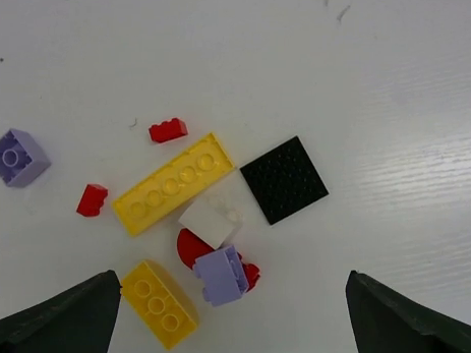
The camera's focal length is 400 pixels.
Suppose the camera were aimed squarely at the lilac brick seen at (17,159). Which way, right or left, should it pan to center the red lego seen at (171,129)?
=> Right.
Would the left-right distance between the lilac brick seen at (17,159) and the black square tile seen at (284,182) start shrinking if the lilac brick seen at (17,159) rolled toward the left of the picture?
=> No.
To move the black square tile seen at (284,182) onto the spot of the red lego seen at (171,129) by the shortest path, which way does it go in the image, left or right?
=> Left.
